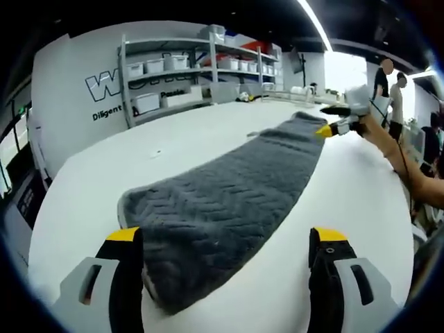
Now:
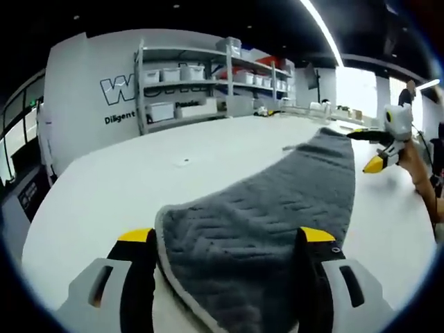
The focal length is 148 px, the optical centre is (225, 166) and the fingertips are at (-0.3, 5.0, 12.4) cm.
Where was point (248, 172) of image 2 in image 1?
[205, 158]
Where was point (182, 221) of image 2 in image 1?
[141, 201]
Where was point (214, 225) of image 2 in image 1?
[162, 204]
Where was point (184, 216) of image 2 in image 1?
[143, 197]
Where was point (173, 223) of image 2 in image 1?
[132, 203]
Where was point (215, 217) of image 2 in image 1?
[165, 198]
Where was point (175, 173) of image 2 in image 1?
[148, 164]
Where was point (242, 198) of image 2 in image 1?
[190, 182]
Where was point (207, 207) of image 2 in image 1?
[160, 189]
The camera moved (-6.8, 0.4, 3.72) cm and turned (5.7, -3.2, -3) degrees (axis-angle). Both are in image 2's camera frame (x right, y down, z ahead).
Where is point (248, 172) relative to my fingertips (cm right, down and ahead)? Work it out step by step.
Same point in image 1: (205, 158)
Lens distortion: small
With the camera's turn undone = (205, 158) rotated by (-5.7, 3.2, 3) degrees = (213, 172)
Shift in x = 213 − 248 = -35 px
Pixels from centre = 213 − 225 = -12 px
Depth = (focal length × move right − pixels from centre × move ahead) ÷ shift = (148 × (-6.8) − (-12) × 3.72) ÷ (-35) = (-1006.4 − (-44.64)) ÷ (-35) = -961.76 ÷ (-35) = 27.5 cm
Right of the camera = (x − centre x) × depth ÷ focal length = (248 − 225) × 27.5 ÷ 148 = 4.3 cm
Down from the camera = (y − centre y) × depth ÷ focal length = (172 − 166) × 27.5 ÷ 148 = 1.1 cm
From the fingertips = (right, down, depth) − fingertips = (4.3, 1.1, 27.5) − (-0.3, 5.0, 12.4) = (4.6, -3.9, 15.1) cm
Would closing now pinch that exact spot? no
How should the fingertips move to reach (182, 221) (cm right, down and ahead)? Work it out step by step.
Same point in image 1: (141, 201)
Lens distortion: too large to triangulate
Depth by eye ≈ 14.7 cm
Right of the camera ≈ -4.7 cm
Down from the camera ≈ 6.0 cm
From the fingertips = (right, down, depth) − fingertips = (-4.7, 6.0, 14.7) − (-0.3, 5.0, 12.4) = (-4.4, 1.0, 2.3) cm
Would closing now pinch that exact spot? no
